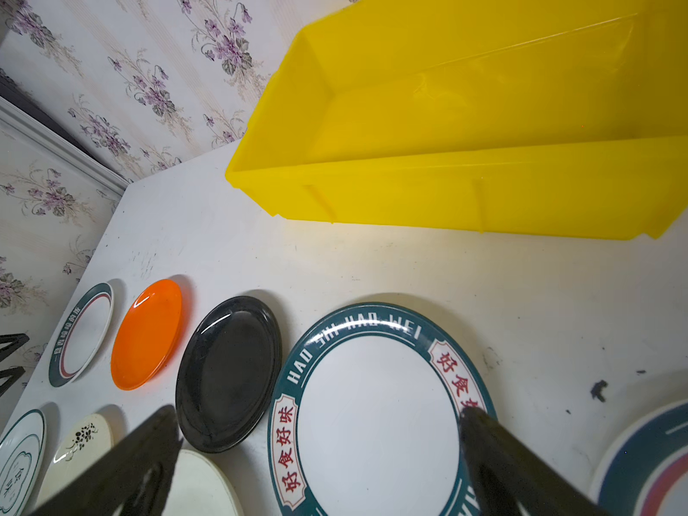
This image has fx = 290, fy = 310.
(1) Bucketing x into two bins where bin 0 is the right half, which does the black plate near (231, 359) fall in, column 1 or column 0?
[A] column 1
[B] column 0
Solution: [A] column 1
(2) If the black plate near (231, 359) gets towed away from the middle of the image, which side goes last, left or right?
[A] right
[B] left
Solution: [A] right
